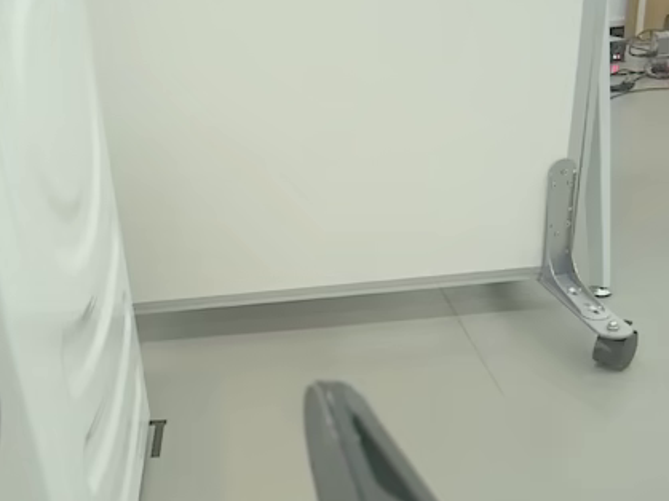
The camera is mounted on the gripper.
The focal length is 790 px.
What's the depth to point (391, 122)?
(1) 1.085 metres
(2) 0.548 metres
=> (1) 1.085 metres
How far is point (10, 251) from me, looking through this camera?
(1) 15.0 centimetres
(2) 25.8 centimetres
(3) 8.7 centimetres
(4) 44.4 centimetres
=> (4) 44.4 centimetres
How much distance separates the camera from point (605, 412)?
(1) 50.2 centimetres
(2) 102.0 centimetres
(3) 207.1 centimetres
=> (2) 102.0 centimetres
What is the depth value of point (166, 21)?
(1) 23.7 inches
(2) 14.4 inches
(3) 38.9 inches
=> (3) 38.9 inches
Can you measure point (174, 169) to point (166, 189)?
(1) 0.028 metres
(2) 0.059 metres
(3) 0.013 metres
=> (1) 0.028 metres
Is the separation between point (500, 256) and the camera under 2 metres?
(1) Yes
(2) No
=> (1) Yes
